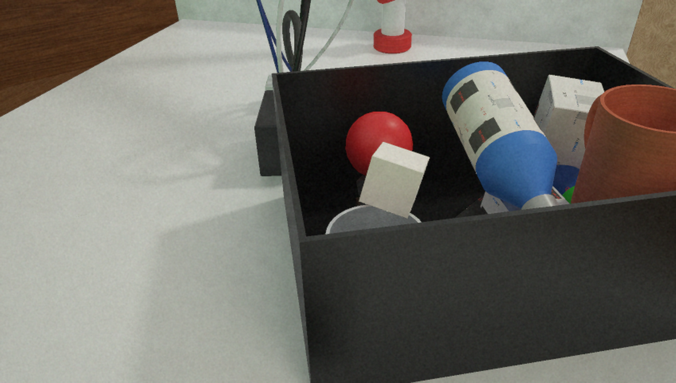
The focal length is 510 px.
[request] How far off is the mug at (629, 145) from whoever took this picture? Report lengths in centimeters. No need to be exact. Number only.
[reply] 40
[request] how far away is the surface at (133, 254) from the mug at (629, 145)
Report lengths in centimeters. No need to be exact. Number only.
[reply] 51
[request] With the bottle at (501, 136) as zero, what's the depth of the surface at (286, 62)? Report lengths in centimeters. No need to be exact. Number only.
[reply] 39
